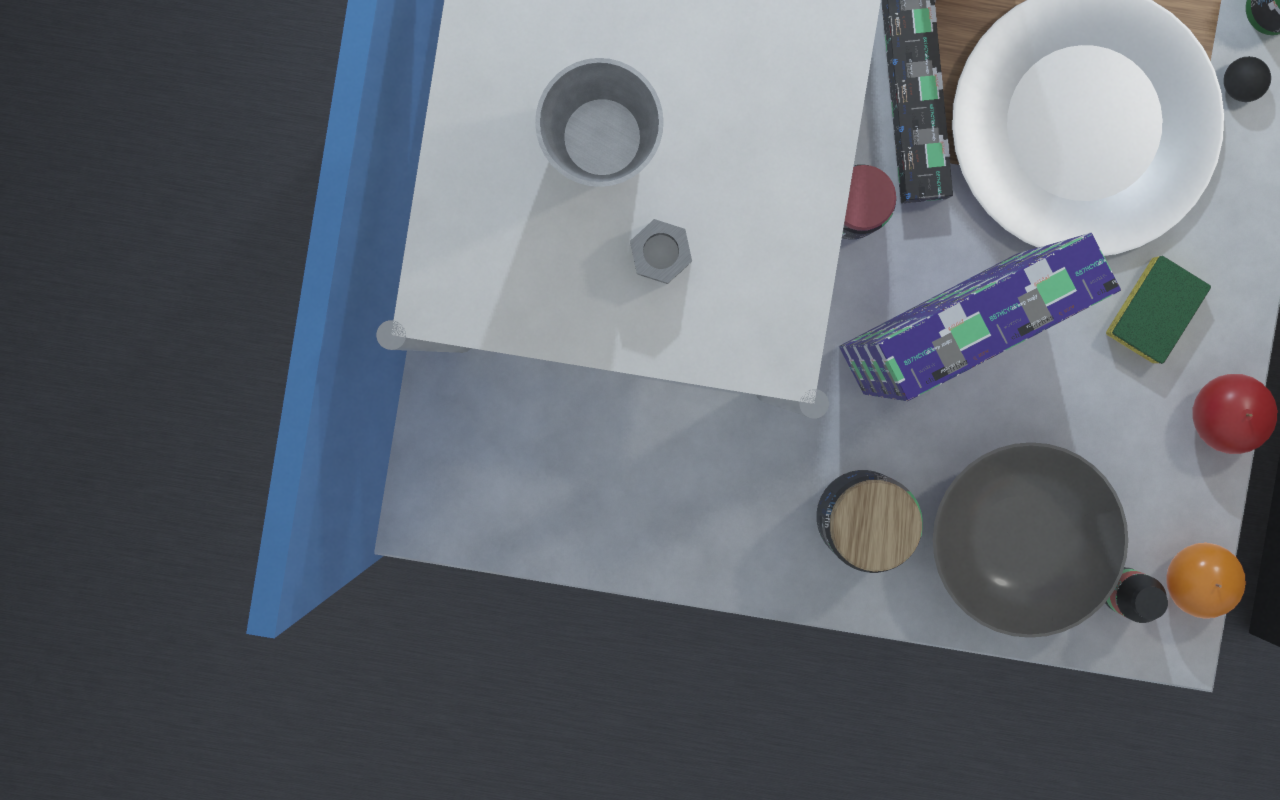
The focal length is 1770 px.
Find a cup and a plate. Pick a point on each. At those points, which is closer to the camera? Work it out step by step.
Cup: pixel (599, 122), depth ≈ 121.1 cm
Plate: pixel (1088, 121), depth ≈ 168.6 cm
Comparison: 121.1 < 168.6
Answer: cup
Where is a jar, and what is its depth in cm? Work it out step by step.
Location: (869, 521)
Opposite edges: (823, 493), (914, 548)
Size in the image = √((914 − 823)² + (548 − 493)²) = 106 px
True size ≈ 9.7 cm
Depth = focal length × true size ÷ size in the image = 1770 × 9.7 ÷ 106 = 162.0 cm
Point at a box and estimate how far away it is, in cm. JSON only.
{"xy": [980, 318], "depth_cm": 140.9}
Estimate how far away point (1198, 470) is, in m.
1.70
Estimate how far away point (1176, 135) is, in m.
1.68
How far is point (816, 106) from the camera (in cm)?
121.4
